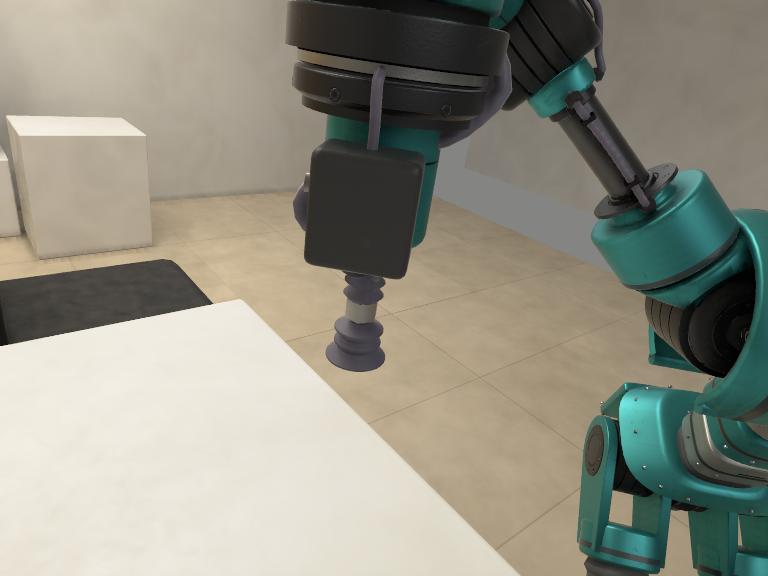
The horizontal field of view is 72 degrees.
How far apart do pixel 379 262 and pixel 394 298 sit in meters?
2.635

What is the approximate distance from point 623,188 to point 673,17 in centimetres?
472.3

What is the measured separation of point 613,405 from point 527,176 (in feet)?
16.003

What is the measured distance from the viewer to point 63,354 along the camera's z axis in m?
0.728

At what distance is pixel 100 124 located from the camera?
9.067ft

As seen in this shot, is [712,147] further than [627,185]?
Yes

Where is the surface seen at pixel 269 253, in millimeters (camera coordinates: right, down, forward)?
(-676, -204, 3098)

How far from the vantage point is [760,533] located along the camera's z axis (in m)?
0.797

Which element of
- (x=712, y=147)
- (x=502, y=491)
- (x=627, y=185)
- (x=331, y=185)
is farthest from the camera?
(x=712, y=147)

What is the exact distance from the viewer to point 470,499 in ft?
5.304

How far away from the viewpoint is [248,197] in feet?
13.107

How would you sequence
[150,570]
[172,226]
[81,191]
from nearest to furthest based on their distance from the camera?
1. [150,570]
2. [81,191]
3. [172,226]

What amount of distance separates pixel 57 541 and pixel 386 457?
0.340 m

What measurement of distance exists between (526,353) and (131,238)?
2.165m

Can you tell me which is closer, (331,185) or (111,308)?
(331,185)

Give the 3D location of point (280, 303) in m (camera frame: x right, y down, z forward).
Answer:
(-0.507, 0.076, 2.570)

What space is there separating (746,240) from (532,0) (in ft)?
0.832

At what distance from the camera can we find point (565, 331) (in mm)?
2715

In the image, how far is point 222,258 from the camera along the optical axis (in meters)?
2.946

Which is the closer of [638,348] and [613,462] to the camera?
[613,462]

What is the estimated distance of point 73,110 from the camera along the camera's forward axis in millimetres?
3121

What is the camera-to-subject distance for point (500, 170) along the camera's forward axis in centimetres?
569.0

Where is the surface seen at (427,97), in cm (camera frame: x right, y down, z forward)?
(1.2, -5.3, 14.7)
